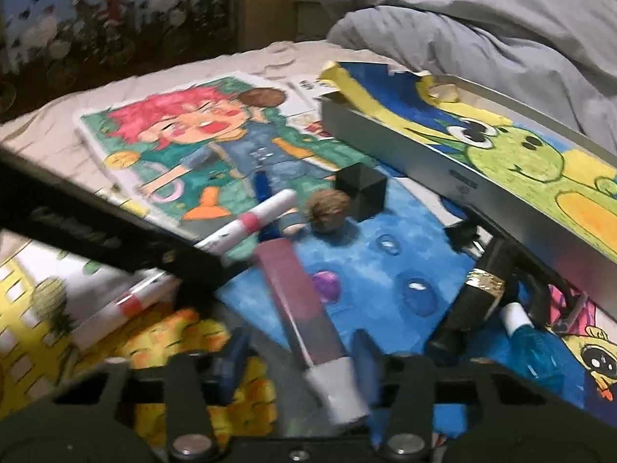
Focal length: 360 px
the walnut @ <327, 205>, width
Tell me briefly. The width across the walnut @ <327, 205> works out to 3.0 centimeters.
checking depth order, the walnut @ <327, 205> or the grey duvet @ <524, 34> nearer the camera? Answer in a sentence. Between the walnut @ <327, 205> and the grey duvet @ <524, 34>, the one that comes first in depth is the walnut.
